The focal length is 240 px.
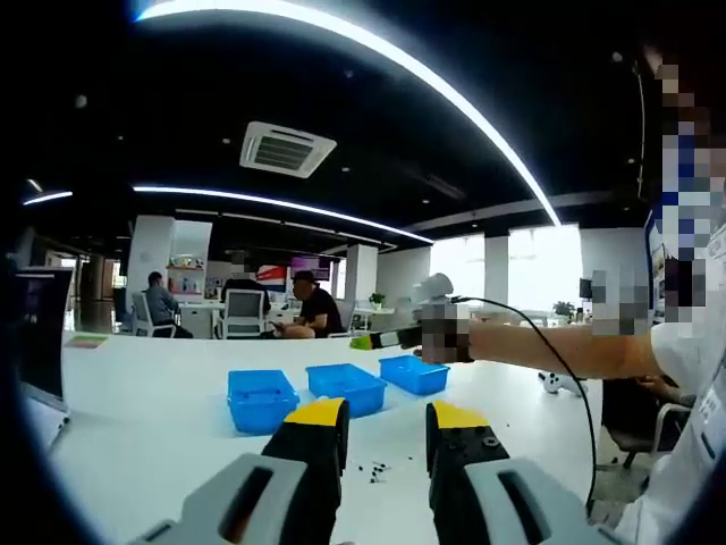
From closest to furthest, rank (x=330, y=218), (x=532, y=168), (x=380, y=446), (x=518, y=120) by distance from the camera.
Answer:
(x=380, y=446), (x=518, y=120), (x=532, y=168), (x=330, y=218)

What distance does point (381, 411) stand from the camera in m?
0.439

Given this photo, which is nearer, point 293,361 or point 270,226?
point 293,361

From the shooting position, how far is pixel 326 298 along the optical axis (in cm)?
240.9

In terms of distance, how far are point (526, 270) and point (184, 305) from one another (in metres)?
5.757

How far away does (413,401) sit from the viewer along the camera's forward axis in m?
0.490

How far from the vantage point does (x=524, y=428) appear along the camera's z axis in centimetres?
32.8

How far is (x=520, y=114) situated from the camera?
154.0 centimetres

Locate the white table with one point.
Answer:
(136, 432)

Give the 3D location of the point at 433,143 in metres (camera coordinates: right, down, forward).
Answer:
(0.607, -1.714, 2.292)

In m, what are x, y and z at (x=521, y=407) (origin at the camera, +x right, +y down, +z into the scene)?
(0.311, 0.249, 0.422)

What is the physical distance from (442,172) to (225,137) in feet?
9.156

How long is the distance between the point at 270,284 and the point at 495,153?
4965mm

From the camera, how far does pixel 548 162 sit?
2.194 meters

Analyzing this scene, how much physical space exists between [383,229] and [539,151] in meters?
3.600

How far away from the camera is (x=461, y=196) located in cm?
363.1

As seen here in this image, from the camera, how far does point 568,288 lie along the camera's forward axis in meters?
3.513

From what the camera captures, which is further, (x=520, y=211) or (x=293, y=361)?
(x=520, y=211)
